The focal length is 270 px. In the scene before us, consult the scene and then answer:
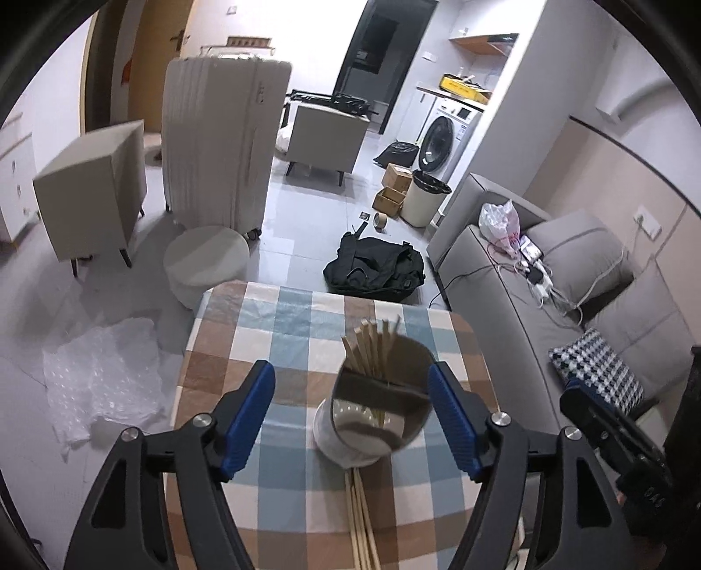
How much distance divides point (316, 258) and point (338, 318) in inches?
26.51

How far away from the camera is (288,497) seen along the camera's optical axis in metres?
0.277

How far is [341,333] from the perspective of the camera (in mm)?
481

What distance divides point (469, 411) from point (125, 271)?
1136mm

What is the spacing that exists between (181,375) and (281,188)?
52.74 inches

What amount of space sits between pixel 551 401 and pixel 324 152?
163.3 centimetres

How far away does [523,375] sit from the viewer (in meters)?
0.635

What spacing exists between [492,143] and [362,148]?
147.3cm

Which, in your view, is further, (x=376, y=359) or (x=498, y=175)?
(x=498, y=175)

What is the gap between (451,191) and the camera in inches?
55.09

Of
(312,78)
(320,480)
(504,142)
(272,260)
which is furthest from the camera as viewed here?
(312,78)

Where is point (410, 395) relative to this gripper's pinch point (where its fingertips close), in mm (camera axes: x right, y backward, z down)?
(65, -144, 69)

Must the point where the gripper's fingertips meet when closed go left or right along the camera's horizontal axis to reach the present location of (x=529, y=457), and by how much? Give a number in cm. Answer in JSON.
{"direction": "right", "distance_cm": 6.0}

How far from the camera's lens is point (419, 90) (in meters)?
2.282

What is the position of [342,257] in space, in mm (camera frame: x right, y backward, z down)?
(-31, -1070, -168)

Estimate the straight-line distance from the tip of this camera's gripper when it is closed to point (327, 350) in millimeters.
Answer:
325

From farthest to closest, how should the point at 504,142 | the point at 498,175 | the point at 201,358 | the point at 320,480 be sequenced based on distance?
the point at 498,175
the point at 504,142
the point at 201,358
the point at 320,480

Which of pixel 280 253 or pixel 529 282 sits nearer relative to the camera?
pixel 529 282

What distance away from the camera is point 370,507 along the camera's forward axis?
294mm

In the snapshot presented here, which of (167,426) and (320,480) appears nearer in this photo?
(320,480)

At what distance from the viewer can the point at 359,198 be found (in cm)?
160.9

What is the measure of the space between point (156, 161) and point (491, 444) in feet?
6.847

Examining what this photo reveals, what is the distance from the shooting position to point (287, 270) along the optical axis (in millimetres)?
1030

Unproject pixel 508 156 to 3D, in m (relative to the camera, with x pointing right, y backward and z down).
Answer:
(0.987, -1.297, -0.887)

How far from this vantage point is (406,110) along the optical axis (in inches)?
101.95

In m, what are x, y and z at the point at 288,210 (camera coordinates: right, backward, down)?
(-0.315, -1.309, -0.454)

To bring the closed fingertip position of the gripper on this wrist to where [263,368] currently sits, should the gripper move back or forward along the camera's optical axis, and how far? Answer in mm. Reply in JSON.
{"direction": "back", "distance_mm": 19}
